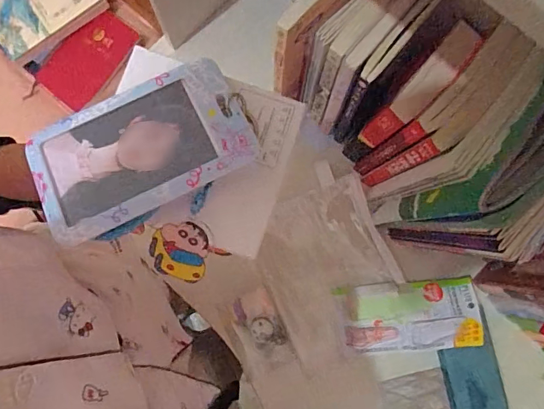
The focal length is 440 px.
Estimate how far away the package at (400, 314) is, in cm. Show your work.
Edges: (344, 320), (480, 309)
Actual span ≈ 19.2 cm
Span in pixels = √((480 − 344)² + (320 − 309)²) = 136 px
Depth = focal length × actual span / span in pixels = 440 × 19.2 / 136 = 62.1 cm
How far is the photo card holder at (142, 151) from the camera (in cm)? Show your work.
Edges: (42, 210), (241, 110)
Actual span ≈ 11.4 cm
Span in pixels = √((241 − 42)² + (210 − 110)²) = 223 px
Depth = focal length × actual span / span in pixels = 440 × 11.4 / 223 = 22.5 cm
